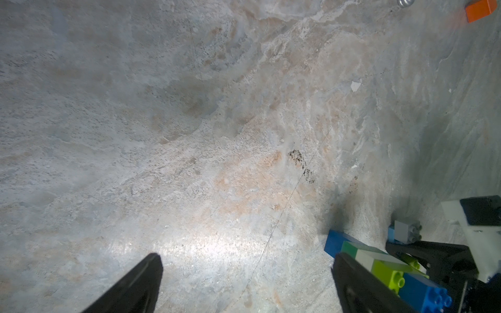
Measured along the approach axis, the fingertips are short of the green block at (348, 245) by 3.5in.
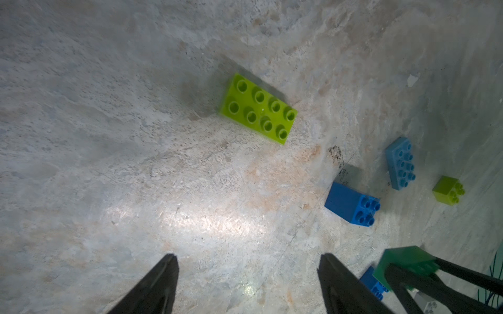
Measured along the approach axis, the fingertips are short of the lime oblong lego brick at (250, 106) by 3.3in.
